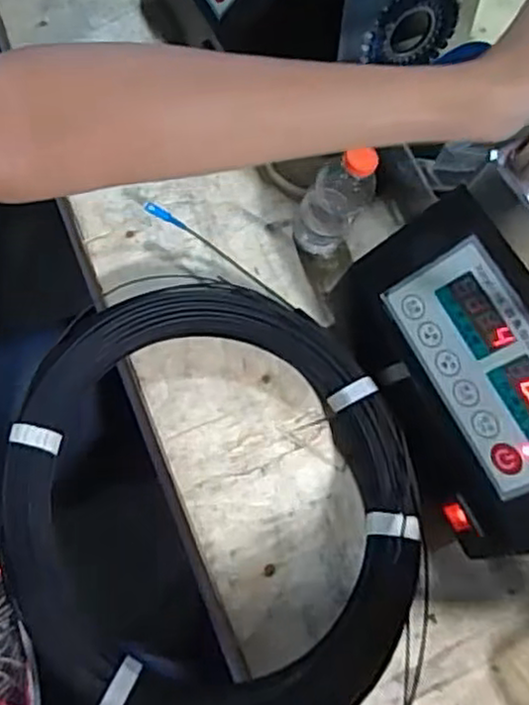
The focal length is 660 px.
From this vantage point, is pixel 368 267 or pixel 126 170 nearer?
pixel 126 170

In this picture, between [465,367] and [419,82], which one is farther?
[465,367]

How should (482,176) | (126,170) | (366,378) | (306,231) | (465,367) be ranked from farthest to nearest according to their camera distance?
(306,231)
(366,378)
(465,367)
(482,176)
(126,170)

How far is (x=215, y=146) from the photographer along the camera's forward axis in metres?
0.339

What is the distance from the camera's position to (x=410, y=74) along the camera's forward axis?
349mm

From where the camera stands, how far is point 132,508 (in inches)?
46.92

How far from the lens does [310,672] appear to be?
52.0 centimetres

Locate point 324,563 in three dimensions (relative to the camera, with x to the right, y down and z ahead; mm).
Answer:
(39, 149, 585)

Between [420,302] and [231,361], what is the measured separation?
0.588 feet

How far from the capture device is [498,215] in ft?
1.504

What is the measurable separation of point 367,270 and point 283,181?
15.8cm

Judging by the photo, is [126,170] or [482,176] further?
[482,176]

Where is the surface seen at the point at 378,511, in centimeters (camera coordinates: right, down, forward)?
(7.9, 10.5, 56.0)

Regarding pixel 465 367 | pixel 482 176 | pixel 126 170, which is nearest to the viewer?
pixel 126 170

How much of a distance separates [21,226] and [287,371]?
30.79 inches

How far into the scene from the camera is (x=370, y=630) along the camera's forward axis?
533mm

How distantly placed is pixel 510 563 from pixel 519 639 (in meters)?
0.048

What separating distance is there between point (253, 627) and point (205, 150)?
37.2cm

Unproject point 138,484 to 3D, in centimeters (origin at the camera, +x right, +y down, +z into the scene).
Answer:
(-22.2, 20.3, 119.4)

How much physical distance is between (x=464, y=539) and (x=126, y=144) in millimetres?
388

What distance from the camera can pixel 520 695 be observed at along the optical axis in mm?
587

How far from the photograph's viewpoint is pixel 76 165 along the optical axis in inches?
12.41

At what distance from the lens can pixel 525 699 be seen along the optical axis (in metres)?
0.586
